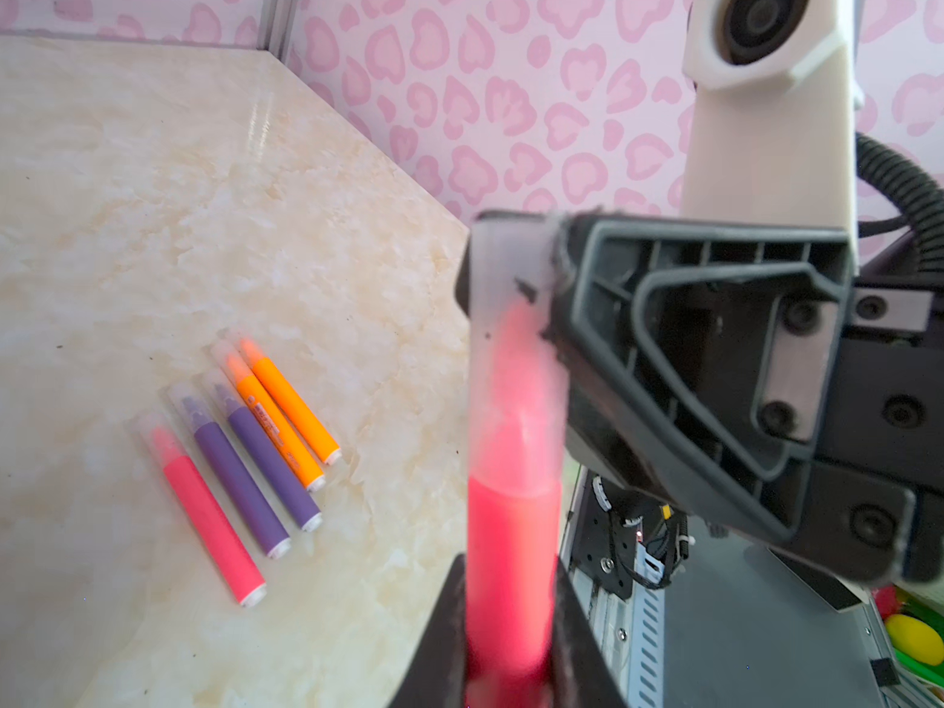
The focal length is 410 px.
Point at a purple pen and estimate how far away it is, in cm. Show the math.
Location: (271, 535)
Edge pixels: (176, 383), (283, 554)
Span in the image = sqrt((283 - 176)**2 + (554 - 383)**2) = 202 px
Real span ~ 13.6 cm
Depth = focal length * real span / span in the image = 410 * 13.6 / 202 = 27.6 cm
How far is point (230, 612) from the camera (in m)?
0.24
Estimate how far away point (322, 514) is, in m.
0.30
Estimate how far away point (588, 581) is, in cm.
38.6
